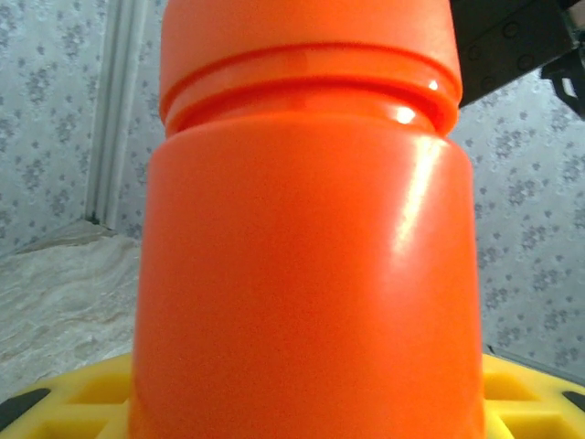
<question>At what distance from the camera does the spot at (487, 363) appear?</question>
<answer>Its depth is about 0.071 m.</answer>
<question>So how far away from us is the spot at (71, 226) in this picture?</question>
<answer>Estimated at 0.618 m.</answer>
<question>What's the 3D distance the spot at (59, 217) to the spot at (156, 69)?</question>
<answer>roughly 0.304 m</answer>
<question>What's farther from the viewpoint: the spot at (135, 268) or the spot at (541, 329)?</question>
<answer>The spot at (541, 329) is more distant.</answer>
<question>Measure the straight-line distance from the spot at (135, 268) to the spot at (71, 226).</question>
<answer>Looks like 0.160 m.</answer>
